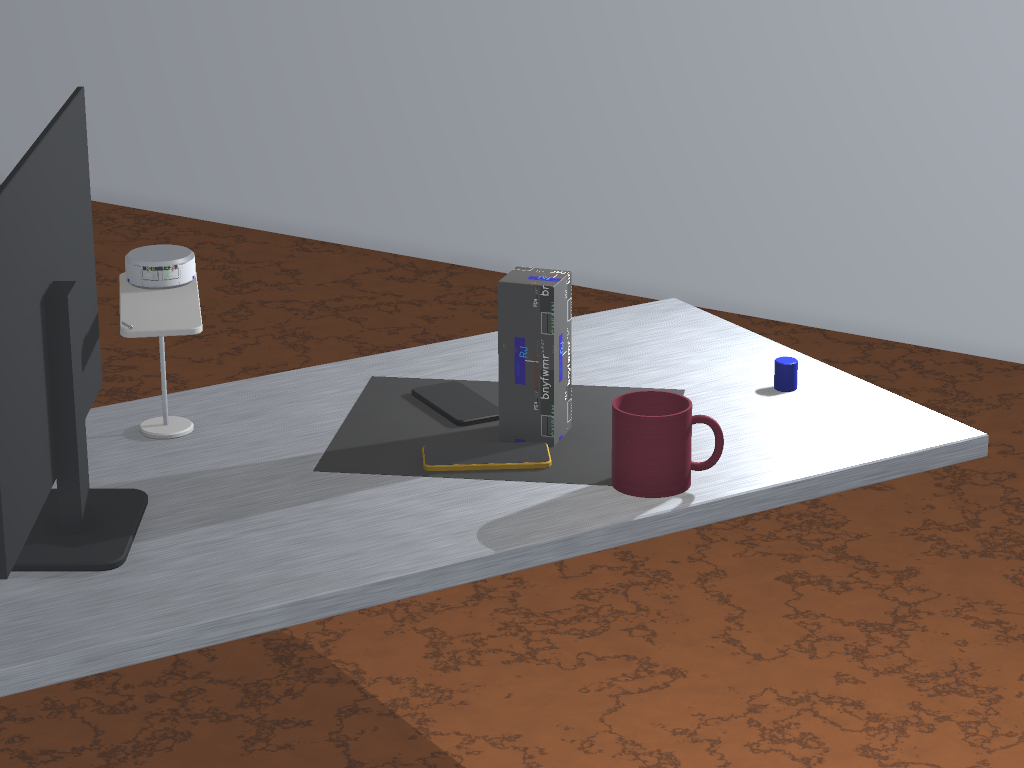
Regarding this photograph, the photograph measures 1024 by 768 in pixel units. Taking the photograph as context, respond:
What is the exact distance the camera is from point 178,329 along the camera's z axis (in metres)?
2.948

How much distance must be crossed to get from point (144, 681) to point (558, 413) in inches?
54.18

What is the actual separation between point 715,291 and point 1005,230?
2.490 feet

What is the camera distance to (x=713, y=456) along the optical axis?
9.557 ft

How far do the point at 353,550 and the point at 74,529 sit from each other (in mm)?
306

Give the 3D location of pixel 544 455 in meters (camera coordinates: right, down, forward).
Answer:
(0.038, 0.084, 3.002)

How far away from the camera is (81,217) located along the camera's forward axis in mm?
2924

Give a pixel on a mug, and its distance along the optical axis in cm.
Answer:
[656, 443], 287.2 cm

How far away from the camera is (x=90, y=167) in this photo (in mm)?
7048

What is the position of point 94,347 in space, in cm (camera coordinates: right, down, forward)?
(-49.1, -4.3, 300.8)

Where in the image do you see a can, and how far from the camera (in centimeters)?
(160, 267), 308.4 centimeters

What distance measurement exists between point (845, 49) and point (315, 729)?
237.9 centimetres

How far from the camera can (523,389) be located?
3.042m

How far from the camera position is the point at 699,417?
2900 mm

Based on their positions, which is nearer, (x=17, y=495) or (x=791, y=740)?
(x=17, y=495)

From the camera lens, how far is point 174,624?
2.575 meters

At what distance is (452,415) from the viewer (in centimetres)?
313.6

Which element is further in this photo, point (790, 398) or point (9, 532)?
point (790, 398)
